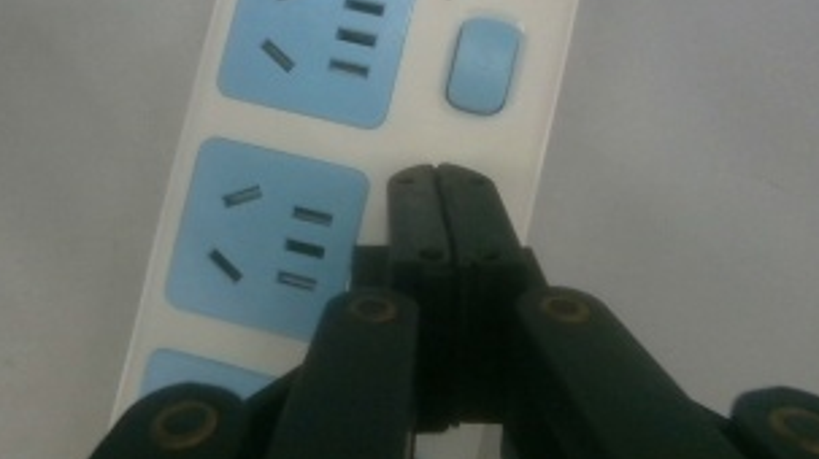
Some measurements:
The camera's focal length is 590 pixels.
the blue switch aperture needed:
1.0 cm.
max dimension of the blue switch:
1.7 cm.
